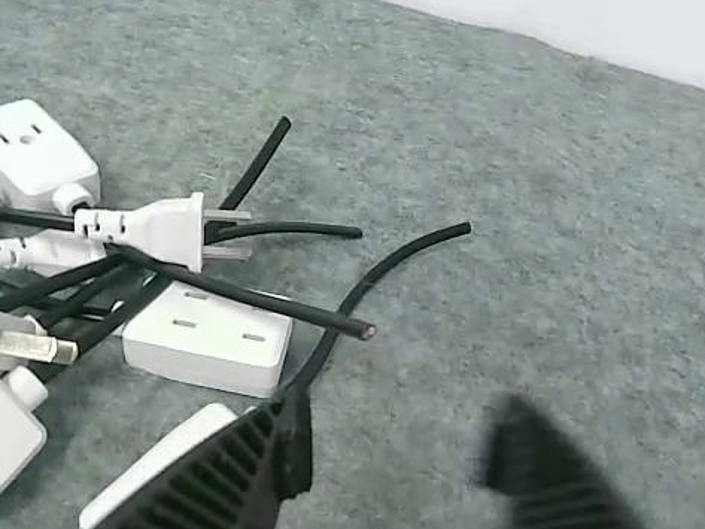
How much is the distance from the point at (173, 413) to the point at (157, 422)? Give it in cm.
0.5 cm
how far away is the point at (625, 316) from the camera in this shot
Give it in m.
0.268 m
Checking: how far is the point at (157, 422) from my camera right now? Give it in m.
0.197 m
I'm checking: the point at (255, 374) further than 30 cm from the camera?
No
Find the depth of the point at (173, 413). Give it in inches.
7.9 in
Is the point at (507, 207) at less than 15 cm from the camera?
No
